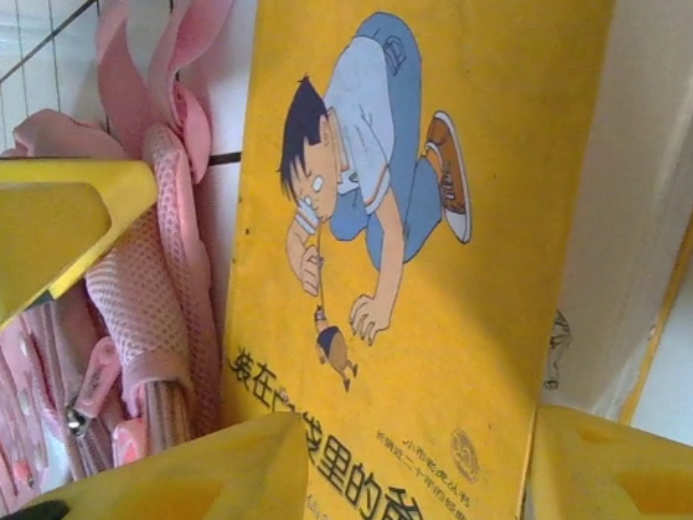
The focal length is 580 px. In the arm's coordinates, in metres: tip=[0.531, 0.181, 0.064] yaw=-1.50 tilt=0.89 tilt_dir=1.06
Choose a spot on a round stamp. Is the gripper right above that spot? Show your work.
Round stamp: at (466, 454)
Where the gripper would land: (505, 403)
Error right in the image ≈ -0.011 m
Error up in the image ≈ -0.013 m
Image right, in the arm's axes = (cos(yaw), sin(yaw)) = (cos(-1.50), sin(-1.50)) = (0.071, -0.997)
Image up, in the arm's axes = (-sin(yaw), cos(yaw)) = (0.997, 0.071)
Move = error right × image right + error up × image up = -0.011 × (0.071, -0.997) + (-0.013) × (0.997, 0.071) = (-0.014, 0.010) m
Goal = tip + move = (0.531, 0.181) + (-0.014, 0.010) = (0.517, 0.191) m
Distance to move = √((-0.014)² + 0.010²) = 0.017 m
Lined up (within 0.02 m)? 0.017 < 0.02, so yes
